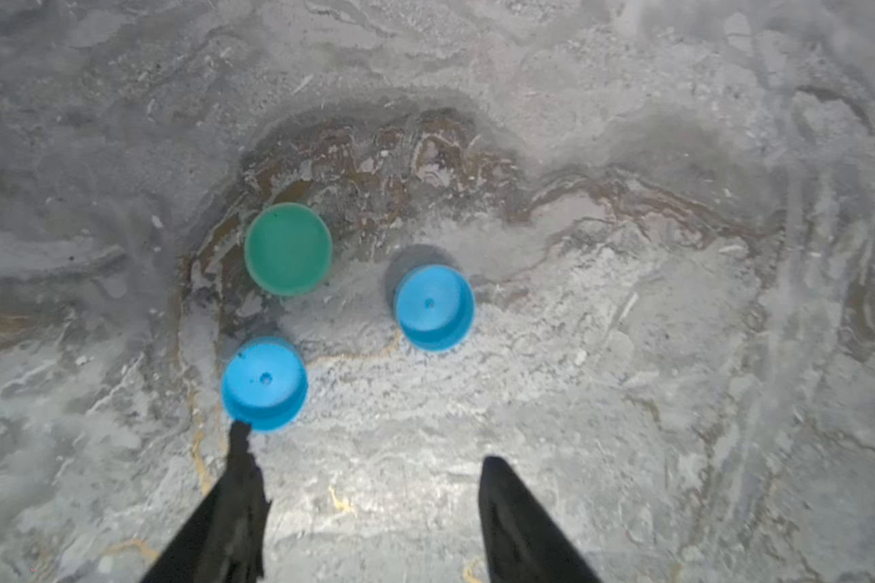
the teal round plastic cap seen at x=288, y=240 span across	2.7 cm
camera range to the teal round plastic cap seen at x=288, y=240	14.2 cm
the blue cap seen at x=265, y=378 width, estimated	2.6 cm
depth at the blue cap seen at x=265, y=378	14.0 cm
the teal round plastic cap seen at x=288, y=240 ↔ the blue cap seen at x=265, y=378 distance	4.0 cm
